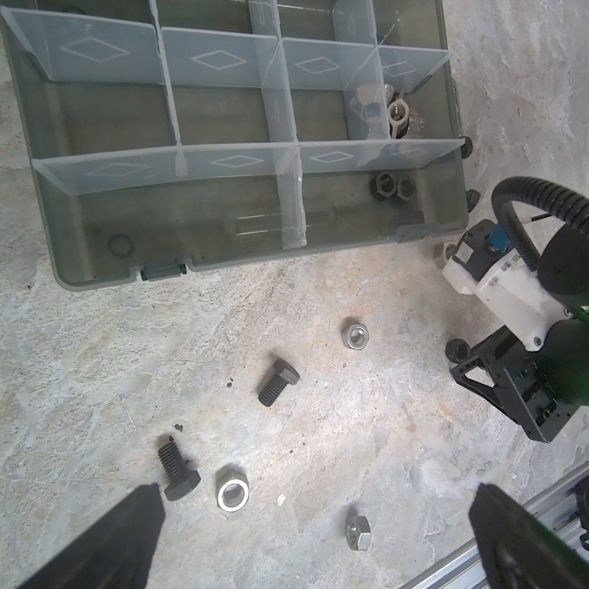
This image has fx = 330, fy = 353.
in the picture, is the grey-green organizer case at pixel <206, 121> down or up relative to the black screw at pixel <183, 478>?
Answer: up
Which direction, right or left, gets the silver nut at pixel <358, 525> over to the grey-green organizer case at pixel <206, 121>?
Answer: left
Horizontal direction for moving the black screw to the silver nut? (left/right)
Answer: right
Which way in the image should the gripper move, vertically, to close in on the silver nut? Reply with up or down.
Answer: down
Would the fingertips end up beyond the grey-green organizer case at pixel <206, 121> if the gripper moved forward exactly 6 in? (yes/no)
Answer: no
